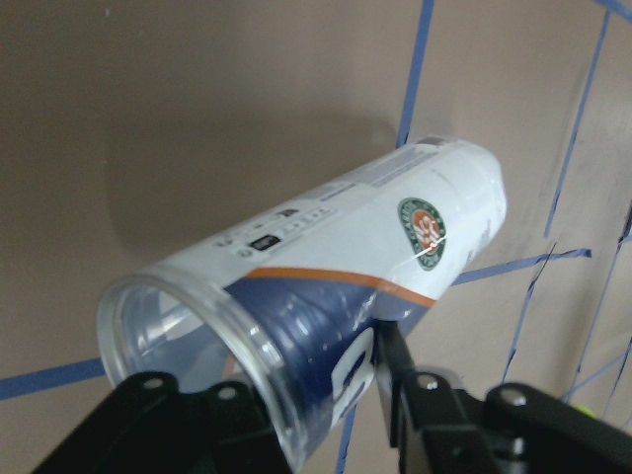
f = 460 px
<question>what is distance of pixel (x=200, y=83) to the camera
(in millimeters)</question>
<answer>~201 mm.</answer>
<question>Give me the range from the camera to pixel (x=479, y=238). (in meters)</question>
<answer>~0.214 m.</answer>
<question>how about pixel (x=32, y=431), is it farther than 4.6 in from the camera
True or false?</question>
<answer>True.</answer>
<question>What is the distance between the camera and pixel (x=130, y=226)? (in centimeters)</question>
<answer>~20.1 cm.</answer>
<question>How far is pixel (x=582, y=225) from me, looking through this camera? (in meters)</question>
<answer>~0.519 m.</answer>
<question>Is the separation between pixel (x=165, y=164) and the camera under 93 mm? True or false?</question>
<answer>False.</answer>
